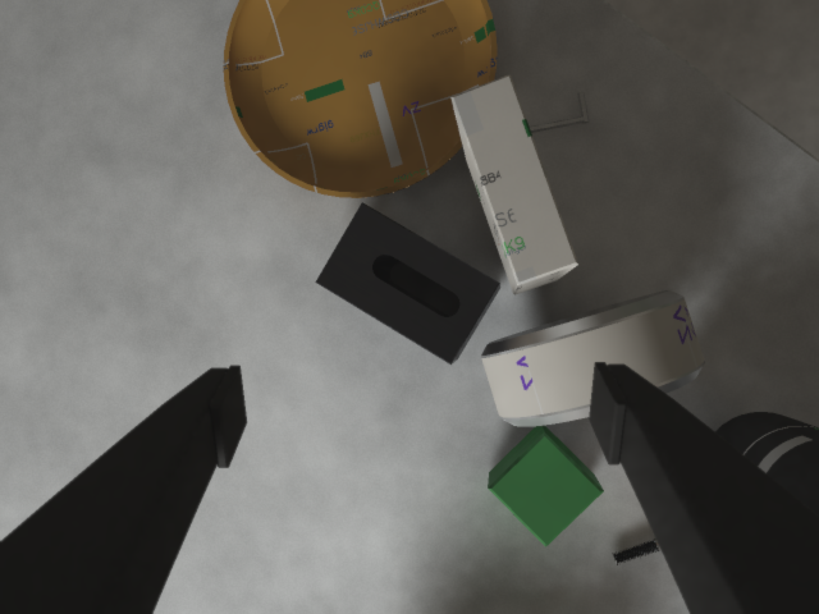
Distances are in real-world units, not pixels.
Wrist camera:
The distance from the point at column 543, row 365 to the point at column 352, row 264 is 95 mm.
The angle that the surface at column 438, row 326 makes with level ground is 0°.
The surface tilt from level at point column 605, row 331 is 7°.
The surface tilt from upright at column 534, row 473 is 90°.
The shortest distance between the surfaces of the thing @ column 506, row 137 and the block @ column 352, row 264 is 5 mm.
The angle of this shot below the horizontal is 82°.
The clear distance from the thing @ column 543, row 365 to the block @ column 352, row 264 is 8 mm.
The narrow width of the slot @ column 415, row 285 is 11 mm.
